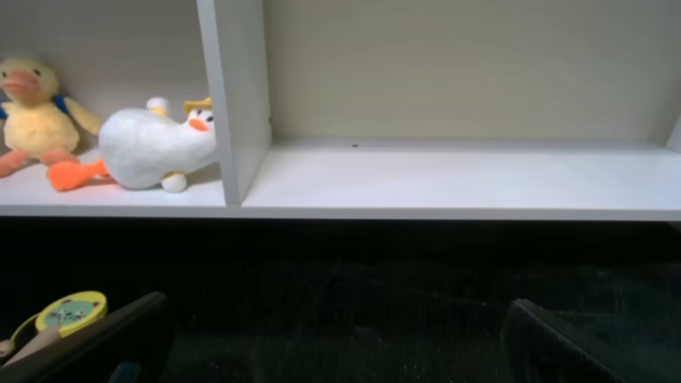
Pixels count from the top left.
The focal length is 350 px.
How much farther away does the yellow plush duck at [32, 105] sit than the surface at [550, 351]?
About 29.5 cm
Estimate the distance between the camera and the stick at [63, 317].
About 29.2 cm
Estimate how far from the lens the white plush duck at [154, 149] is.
About 32.3 cm
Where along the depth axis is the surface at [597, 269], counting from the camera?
About 36.2 cm
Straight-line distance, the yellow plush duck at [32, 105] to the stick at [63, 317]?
About 23.5 cm
